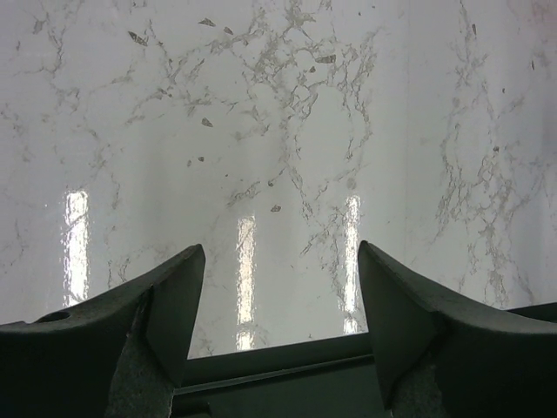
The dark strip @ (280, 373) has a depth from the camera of 0.348 m.
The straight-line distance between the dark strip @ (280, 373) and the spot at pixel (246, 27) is 0.344 m.
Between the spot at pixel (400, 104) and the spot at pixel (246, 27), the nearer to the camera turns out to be the spot at pixel (246, 27).
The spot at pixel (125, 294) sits 0.090 m from the camera.
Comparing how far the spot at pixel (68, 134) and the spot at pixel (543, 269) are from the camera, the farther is the spot at pixel (543, 269).
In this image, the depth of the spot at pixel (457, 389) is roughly 0.066 m.
